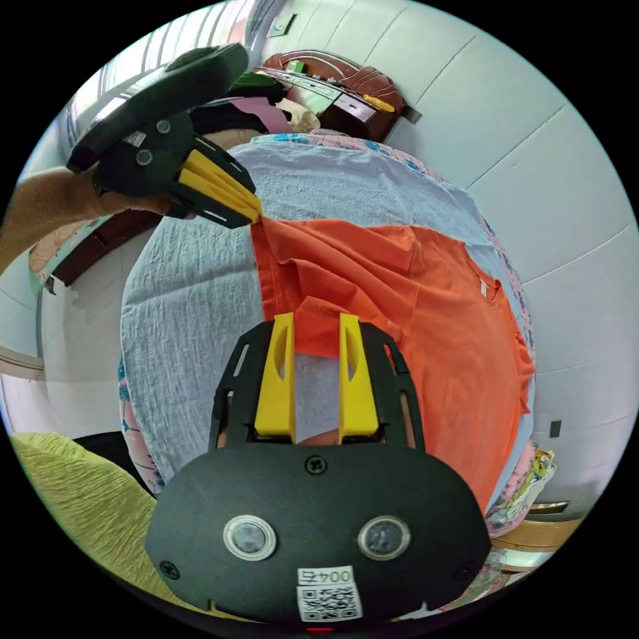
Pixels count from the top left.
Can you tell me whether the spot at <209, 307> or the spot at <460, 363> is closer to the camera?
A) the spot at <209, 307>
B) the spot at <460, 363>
A
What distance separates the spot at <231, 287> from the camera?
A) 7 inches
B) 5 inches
A
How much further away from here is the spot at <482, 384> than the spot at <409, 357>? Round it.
2 inches.
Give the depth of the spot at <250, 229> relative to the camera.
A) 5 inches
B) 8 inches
B
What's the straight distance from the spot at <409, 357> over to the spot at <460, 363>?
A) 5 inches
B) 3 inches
A
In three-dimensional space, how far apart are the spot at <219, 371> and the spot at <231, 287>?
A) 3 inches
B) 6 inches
A
